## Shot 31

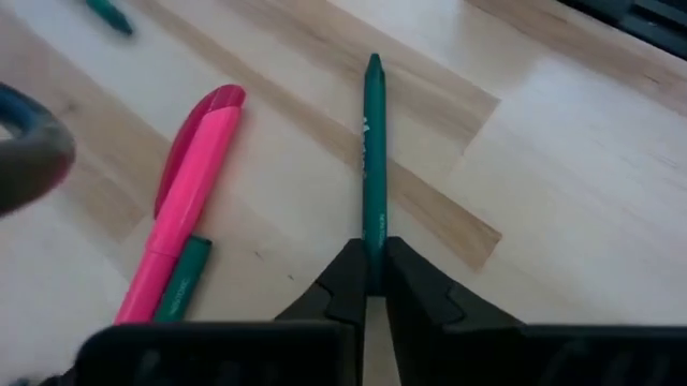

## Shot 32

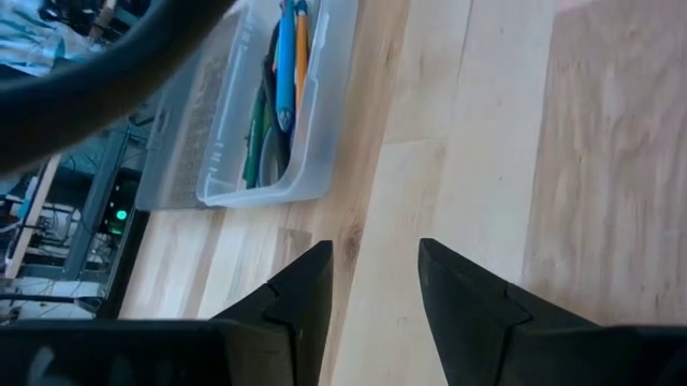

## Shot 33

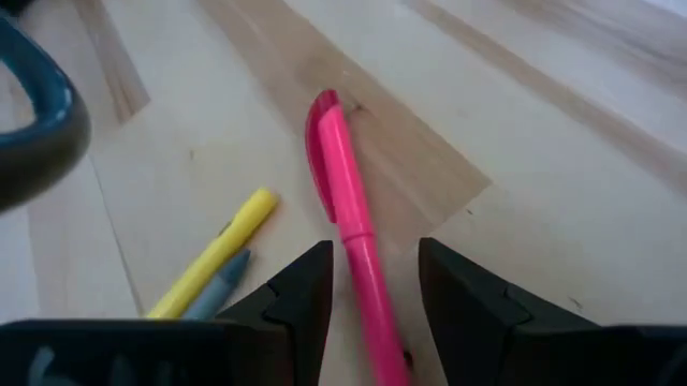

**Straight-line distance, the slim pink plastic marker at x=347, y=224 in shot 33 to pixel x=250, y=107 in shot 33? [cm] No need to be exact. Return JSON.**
{"result_cm": 8}

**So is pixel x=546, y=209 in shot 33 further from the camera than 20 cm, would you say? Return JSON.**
{"result": false}

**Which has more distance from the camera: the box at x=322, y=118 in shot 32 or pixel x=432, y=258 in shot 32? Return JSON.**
{"result": "box at x=322, y=118 in shot 32"}

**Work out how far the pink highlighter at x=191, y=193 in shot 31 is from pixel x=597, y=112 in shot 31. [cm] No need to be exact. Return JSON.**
{"result_cm": 13}

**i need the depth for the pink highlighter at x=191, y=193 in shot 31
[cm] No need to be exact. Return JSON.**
{"result_cm": 10}

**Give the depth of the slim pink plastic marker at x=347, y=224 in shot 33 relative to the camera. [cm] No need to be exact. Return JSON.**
{"result_cm": 11}

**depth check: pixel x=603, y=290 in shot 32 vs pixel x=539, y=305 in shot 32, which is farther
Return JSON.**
{"result": "pixel x=603, y=290 in shot 32"}

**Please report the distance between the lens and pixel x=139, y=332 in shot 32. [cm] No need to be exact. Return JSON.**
{"result_cm": 3}

